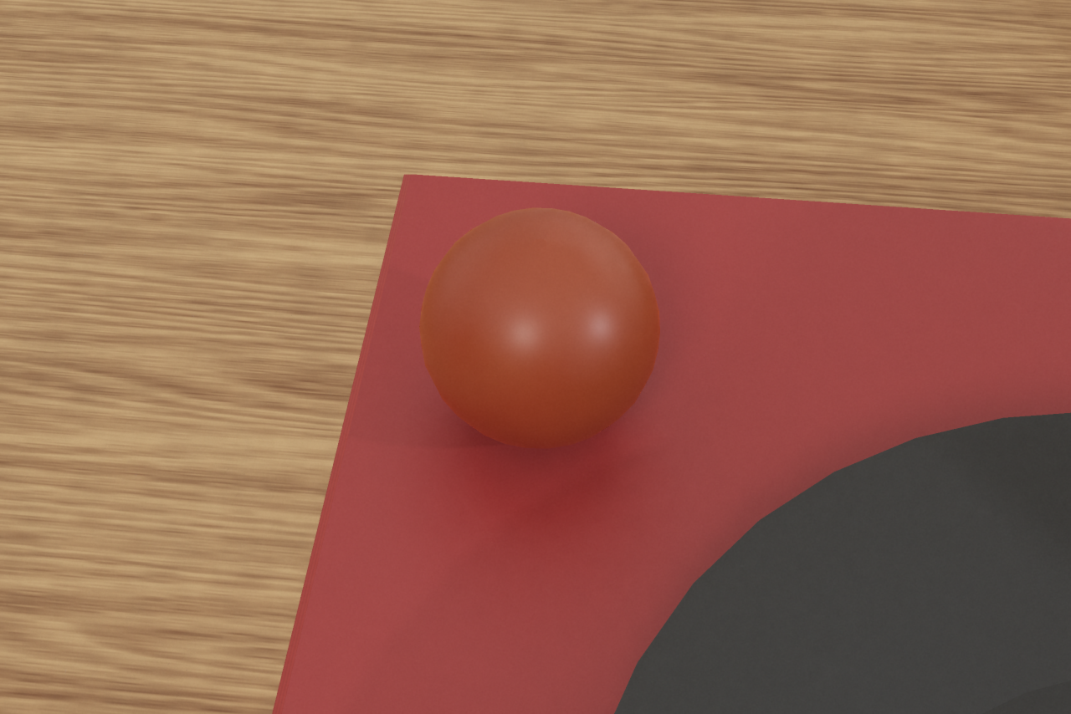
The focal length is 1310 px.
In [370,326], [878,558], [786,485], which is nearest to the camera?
[878,558]

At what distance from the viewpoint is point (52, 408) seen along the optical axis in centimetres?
117.0

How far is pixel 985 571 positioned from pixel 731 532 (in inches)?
1.58

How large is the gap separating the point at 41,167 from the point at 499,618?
1300 mm

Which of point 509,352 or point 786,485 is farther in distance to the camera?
point 786,485

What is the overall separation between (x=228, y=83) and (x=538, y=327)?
4.421 feet

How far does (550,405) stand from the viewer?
0.202 m

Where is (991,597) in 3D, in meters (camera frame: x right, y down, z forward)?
(0.068, 0.036, 0.196)

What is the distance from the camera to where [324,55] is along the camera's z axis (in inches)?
58.94

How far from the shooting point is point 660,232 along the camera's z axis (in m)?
0.261

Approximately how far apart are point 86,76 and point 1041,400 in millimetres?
1413

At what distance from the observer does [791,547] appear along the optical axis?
7.59 inches

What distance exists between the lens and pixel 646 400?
0.766ft

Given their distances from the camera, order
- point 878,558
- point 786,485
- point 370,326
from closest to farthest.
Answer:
point 878,558
point 786,485
point 370,326

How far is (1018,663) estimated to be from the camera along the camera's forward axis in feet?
0.637

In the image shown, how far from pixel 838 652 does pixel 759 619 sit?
0.013m

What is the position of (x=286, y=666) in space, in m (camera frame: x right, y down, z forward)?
(-0.038, 0.048, 0.202)

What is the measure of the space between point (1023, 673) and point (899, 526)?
1.09 inches

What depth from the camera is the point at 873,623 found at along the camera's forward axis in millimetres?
192

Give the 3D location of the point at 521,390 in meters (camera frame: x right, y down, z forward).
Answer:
(-0.002, 0.005, 0.201)

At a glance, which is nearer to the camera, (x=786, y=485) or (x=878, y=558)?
(x=878, y=558)

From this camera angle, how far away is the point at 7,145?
139.8cm

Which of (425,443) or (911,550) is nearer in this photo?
(911,550)
